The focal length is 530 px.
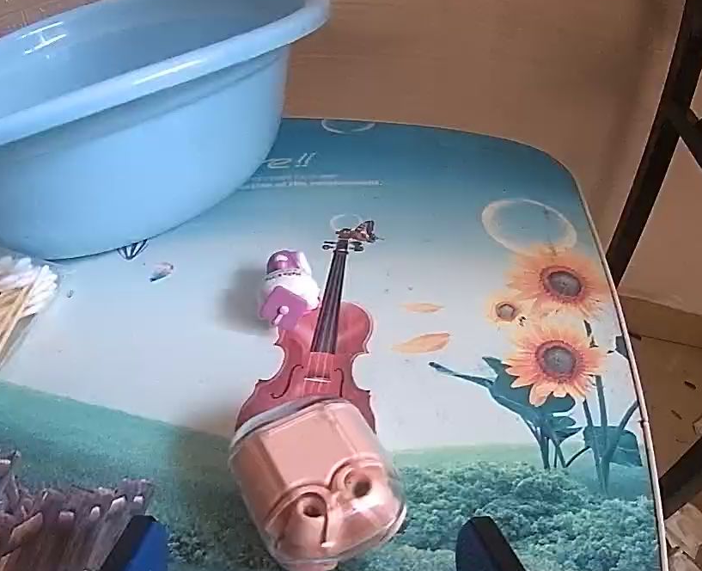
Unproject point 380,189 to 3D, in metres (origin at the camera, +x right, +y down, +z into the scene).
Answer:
(0.016, -0.051, 0.275)

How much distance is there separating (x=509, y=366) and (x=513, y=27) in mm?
599

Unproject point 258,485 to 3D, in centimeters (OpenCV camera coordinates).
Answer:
(-2.4, 5.1, 12.7)

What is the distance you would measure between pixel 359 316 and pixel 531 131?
62.6cm

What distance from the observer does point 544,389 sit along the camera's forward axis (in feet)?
0.59

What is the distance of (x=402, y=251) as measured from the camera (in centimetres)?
23.7

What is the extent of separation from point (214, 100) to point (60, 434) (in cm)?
14.1

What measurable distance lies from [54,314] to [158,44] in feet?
0.74

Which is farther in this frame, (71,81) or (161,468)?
(71,81)

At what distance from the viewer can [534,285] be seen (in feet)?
0.73

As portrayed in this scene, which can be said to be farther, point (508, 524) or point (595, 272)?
point (595, 272)

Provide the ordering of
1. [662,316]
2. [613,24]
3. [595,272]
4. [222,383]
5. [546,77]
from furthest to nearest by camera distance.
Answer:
[662,316], [546,77], [613,24], [595,272], [222,383]

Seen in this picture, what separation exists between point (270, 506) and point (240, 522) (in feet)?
0.09

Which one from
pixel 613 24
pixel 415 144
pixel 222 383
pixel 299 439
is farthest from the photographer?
pixel 613 24

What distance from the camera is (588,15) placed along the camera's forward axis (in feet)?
1.91

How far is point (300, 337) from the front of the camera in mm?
197

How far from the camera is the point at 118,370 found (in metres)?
0.18

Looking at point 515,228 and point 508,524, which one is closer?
point 508,524

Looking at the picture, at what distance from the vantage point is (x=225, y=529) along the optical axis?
140 millimetres

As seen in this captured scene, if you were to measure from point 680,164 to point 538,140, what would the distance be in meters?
0.24

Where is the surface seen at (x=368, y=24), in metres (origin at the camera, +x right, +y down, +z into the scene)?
(0.029, -0.361, 0.660)

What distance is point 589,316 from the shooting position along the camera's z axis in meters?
0.21

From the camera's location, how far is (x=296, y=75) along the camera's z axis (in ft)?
2.39
